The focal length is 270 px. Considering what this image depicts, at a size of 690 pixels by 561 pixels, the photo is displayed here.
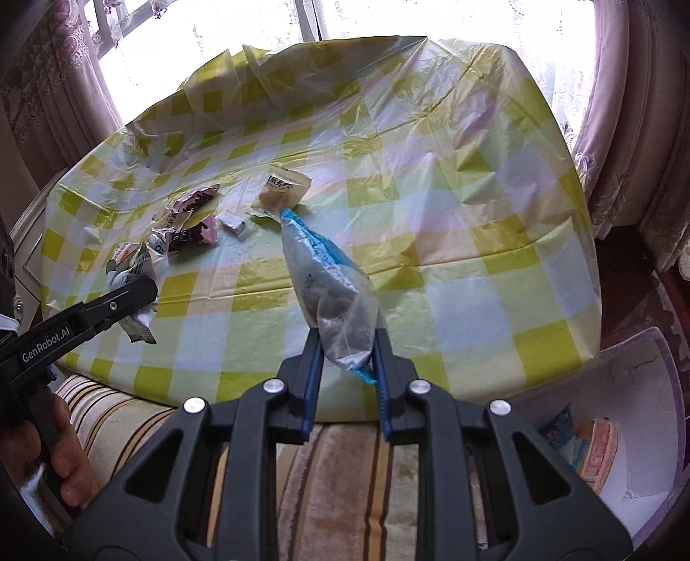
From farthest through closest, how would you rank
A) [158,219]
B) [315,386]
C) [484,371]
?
1. [158,219]
2. [484,371]
3. [315,386]

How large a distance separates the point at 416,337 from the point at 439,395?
107 millimetres

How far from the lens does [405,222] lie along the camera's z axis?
246 millimetres

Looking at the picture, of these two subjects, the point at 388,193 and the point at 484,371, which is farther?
the point at 388,193

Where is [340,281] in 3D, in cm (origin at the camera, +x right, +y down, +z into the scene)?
(-0.4, 0.5, 11.0)

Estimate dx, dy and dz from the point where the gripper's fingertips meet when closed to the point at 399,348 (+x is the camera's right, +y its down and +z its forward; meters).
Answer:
(0.034, 0.019, 0.047)

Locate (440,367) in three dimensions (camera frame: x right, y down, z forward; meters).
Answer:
(0.061, 0.065, 0.162)

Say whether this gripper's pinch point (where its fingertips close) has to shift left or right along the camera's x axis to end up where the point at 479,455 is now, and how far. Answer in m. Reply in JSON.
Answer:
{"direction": "right", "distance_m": 0.037}

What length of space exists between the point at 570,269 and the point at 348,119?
40.8 centimetres

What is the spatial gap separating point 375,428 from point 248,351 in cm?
11.2

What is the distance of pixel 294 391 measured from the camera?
0.077 meters

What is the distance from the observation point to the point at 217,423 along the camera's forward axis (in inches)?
2.47

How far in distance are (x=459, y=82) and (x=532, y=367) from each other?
0.352 metres

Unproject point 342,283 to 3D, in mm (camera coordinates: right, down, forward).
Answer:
(-3, 6, 110)

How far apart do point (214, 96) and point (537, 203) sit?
25.87 inches

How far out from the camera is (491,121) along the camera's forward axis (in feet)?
0.774

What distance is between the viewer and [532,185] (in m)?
0.200

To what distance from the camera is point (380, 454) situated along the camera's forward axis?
0.425 feet

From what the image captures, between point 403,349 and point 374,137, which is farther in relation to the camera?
point 374,137

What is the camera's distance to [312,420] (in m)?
0.074

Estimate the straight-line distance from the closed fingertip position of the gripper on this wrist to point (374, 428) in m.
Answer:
0.072

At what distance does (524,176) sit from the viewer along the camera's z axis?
0.682 ft

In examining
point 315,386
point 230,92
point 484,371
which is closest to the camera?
point 315,386

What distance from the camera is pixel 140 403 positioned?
0.169 metres

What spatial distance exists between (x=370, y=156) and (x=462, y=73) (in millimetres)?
187

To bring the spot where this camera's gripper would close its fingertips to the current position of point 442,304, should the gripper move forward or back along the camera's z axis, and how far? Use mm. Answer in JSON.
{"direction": "forward", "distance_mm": 62}

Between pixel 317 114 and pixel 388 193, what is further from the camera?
pixel 317 114
